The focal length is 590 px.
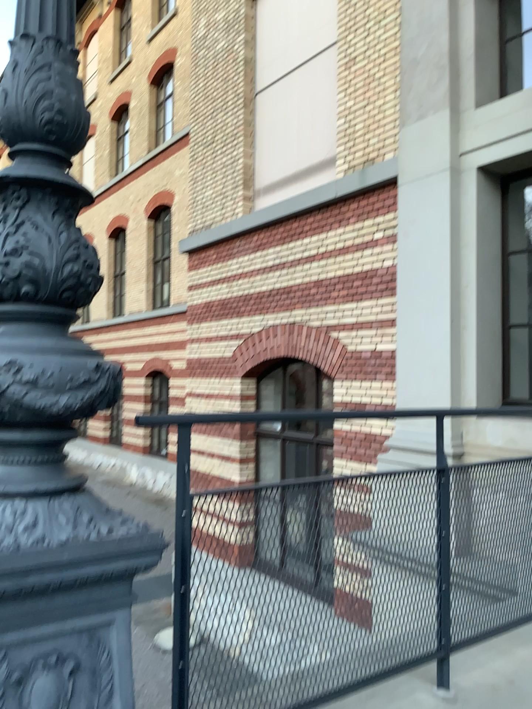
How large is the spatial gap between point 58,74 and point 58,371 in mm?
688

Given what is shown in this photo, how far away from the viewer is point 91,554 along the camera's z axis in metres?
1.20

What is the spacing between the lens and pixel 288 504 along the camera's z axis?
1774 millimetres

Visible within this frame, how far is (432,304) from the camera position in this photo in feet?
15.4

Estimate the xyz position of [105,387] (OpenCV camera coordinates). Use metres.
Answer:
(-0.36, 0.09, 1.35)

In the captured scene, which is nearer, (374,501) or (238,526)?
(238,526)

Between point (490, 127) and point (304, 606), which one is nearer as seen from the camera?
point (304, 606)

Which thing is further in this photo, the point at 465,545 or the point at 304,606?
the point at 465,545

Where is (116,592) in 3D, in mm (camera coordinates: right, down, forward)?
(-319, 528, 1264)

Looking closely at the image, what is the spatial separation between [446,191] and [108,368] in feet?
13.2

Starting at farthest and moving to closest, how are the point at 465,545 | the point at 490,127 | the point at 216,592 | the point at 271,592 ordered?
the point at 490,127 → the point at 465,545 → the point at 271,592 → the point at 216,592

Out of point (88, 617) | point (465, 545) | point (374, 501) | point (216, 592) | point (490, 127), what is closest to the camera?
point (88, 617)

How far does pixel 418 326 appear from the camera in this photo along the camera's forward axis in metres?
4.78

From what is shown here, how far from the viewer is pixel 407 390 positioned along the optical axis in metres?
4.81

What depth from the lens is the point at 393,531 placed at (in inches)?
80.3

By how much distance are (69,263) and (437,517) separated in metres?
1.60

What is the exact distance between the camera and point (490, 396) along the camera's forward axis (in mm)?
4719

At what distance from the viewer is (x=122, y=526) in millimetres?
1284

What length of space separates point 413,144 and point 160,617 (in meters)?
4.36

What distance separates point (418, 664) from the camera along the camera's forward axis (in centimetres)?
214

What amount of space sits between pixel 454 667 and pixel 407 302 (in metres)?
3.05

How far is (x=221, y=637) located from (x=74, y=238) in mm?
1125

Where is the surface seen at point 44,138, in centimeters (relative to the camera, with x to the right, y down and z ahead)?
(-49, -47, 132)
